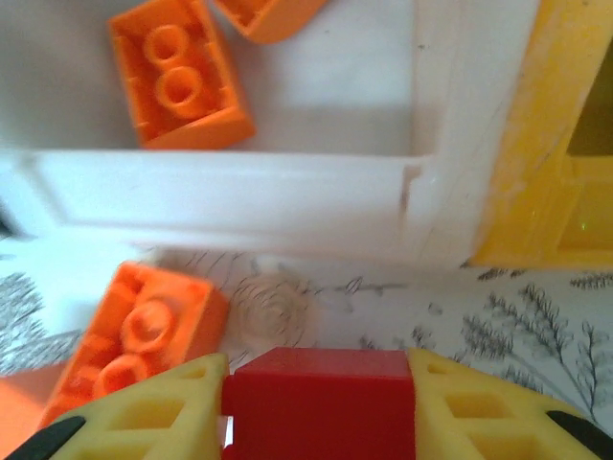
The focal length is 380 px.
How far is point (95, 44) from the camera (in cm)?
11.6
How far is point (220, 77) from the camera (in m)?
0.122
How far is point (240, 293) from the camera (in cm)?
12.5
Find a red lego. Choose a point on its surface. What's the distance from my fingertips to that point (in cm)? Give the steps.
Where the fingertips would meet: at (314, 372), depth: about 9.3 cm
Red lego: at (301, 402), depth: about 7.5 cm
Forward = object depth - fingertip depth = 7.5 - 9.3 = -1.8 cm
Right of the fingertips: about -0.3 cm
Down from the fingertips: about -0.1 cm
Straight-line distance = sqrt(forward^2 + right^2 + down^2) = sqrt((-1.8)^2 + (-0.3)^2 + (-0.1)^2) = 1.8 cm
